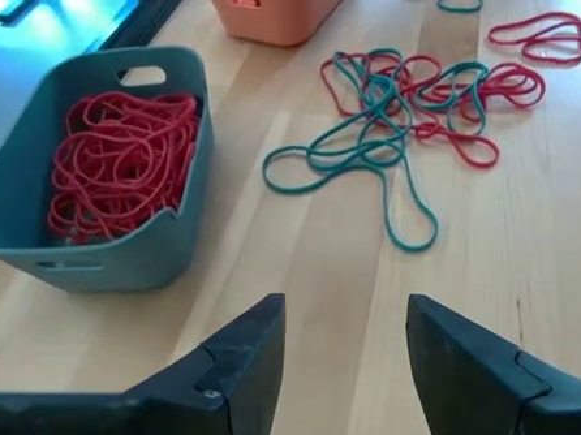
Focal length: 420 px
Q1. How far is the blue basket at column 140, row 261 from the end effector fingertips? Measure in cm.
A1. Distance is 13.2 cm.

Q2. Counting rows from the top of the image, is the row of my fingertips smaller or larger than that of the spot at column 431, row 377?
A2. The row number is smaller for the fingertips.

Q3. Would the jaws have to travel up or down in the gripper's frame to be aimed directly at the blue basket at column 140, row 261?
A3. Move the gripper down.

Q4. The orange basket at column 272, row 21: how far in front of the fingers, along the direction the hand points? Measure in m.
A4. Still 0.281 m.

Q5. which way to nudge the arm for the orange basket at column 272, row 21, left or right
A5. I'm going with left.

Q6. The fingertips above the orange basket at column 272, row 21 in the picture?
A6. No.

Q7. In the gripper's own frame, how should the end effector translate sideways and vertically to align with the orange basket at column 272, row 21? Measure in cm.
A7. Go 4.1 cm left and 10.5 cm up.

